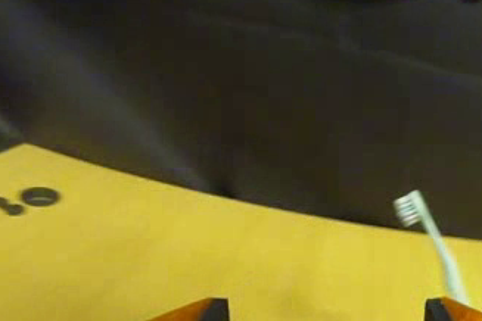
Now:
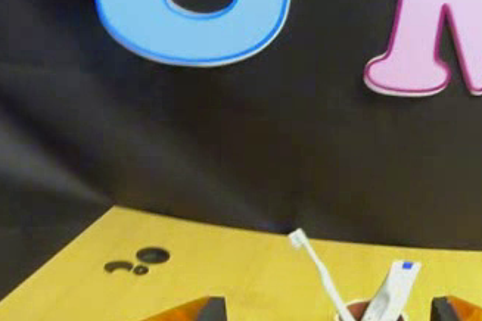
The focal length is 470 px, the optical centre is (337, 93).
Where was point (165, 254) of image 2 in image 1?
[56, 196]
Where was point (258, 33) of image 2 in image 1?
out of view
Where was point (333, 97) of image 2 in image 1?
out of view
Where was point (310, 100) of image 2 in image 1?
out of view
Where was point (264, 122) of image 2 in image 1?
[188, 29]
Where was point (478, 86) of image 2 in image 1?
out of view
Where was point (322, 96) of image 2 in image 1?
out of view
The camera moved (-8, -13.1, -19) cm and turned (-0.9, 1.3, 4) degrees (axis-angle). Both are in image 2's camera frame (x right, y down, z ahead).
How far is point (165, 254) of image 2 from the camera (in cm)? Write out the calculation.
Match in image 1: (56, 196)
Lens distortion: too large to triangulate
Estimated depth ≈ 70.0 cm
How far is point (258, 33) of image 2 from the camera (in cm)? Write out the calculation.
Match in image 1: out of view, so can't triangulate
Estimated depth ≈ 65.0 cm
